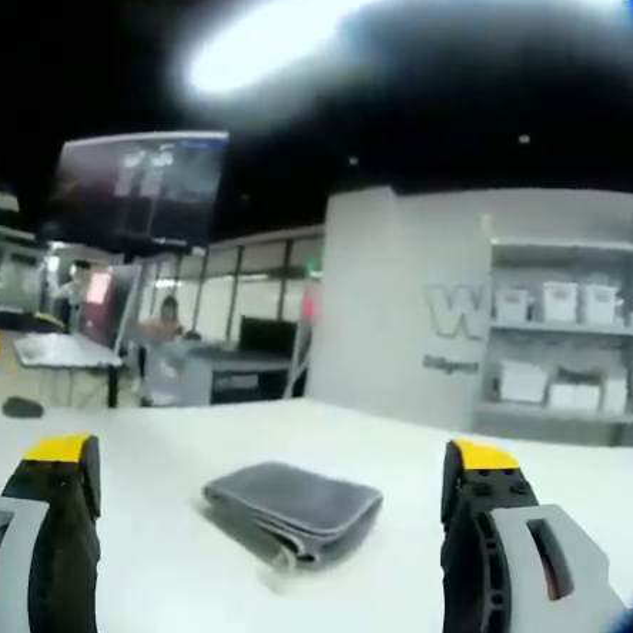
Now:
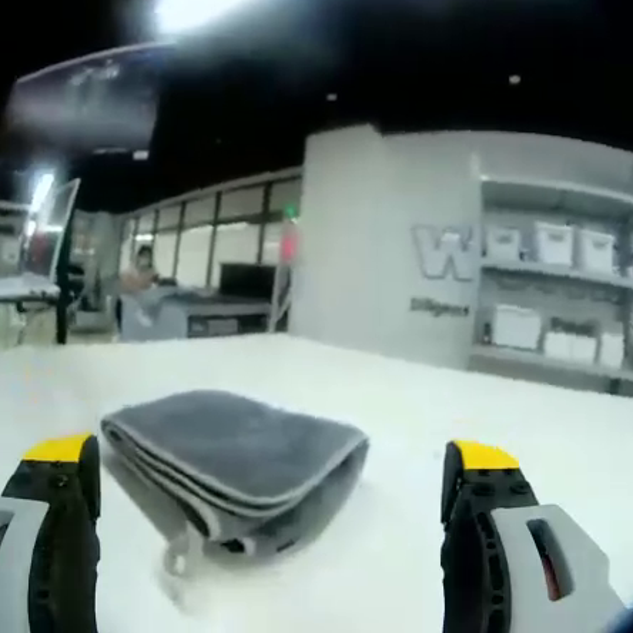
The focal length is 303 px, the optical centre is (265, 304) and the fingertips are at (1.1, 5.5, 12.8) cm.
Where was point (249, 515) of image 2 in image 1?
[316, 539]
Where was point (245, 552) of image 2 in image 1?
[314, 562]
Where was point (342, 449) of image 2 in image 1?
[367, 502]
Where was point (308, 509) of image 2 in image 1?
[346, 540]
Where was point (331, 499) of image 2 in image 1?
[360, 535]
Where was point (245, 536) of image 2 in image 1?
[316, 553]
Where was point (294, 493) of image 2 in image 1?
[340, 528]
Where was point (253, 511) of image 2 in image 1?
[317, 536]
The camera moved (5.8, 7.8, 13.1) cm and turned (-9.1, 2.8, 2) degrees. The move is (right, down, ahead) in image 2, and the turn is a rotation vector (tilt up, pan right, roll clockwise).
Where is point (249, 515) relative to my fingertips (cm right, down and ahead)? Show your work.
Same point in image 1: (316, 539)
Lens distortion: too large to triangulate
Depth by eye ≈ 14.3 cm
Right of the camera ≈ -0.9 cm
Down from the camera ≈ 12.1 cm
From the fingertips = (right, down, depth) - fingertips = (-0.9, 12.1, 14.3) - (1.1, 5.5, 12.8) = (-2.0, 6.6, 1.5) cm
Between the fingers? no
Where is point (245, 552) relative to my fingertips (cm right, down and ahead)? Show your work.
Same point in image 1: (314, 562)
Lens distortion: too large to triangulate
Depth by eye ≈ 13.6 cm
Right of the camera ≈ -1.2 cm
Down from the camera ≈ 14.9 cm
From the fingertips = (right, down, depth) - fingertips = (-1.2, 14.9, 13.6) - (1.1, 5.5, 12.8) = (-2.3, 9.4, 0.8) cm
Between the fingers? no
